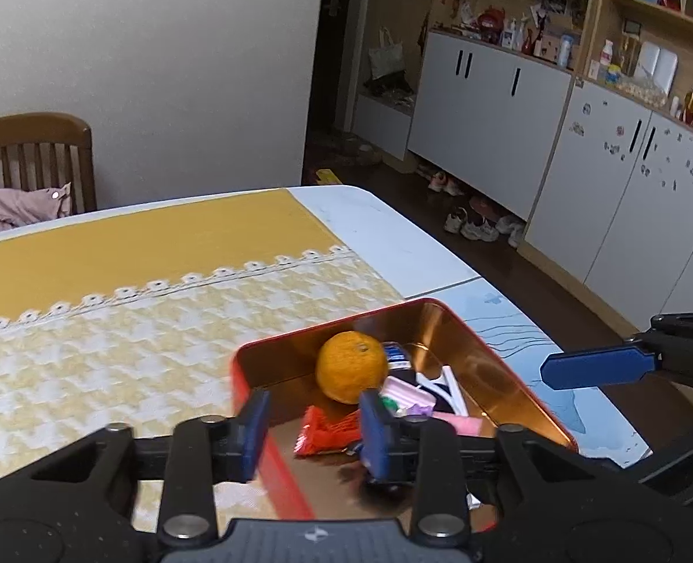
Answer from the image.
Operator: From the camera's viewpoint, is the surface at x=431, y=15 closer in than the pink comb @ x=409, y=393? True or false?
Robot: false
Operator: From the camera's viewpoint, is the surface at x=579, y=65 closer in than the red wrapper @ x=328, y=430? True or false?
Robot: false
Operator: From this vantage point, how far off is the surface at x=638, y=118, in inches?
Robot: 56.7 inches
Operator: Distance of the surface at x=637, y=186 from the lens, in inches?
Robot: 60.0 inches
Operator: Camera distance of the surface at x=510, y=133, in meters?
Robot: 2.024 meters
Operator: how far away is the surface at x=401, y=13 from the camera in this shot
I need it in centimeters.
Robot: 268.5 centimeters
